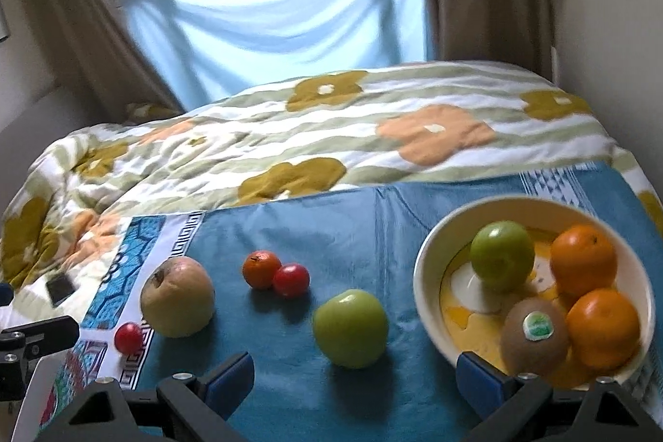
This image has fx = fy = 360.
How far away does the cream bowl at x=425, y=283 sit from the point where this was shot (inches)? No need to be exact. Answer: Roughly 10 inches from the viewpoint.
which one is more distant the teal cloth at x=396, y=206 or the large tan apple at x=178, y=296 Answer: The teal cloth sits farther back.
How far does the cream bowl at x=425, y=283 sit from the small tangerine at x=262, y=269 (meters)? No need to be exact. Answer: Just about 0.14 meters.
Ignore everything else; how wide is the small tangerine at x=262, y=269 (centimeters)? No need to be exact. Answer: That'd be about 3 centimeters.
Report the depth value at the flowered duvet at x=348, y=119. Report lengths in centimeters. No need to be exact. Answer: Its depth is about 91 centimeters.
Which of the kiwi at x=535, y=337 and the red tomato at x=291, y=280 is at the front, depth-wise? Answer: The kiwi, I think.
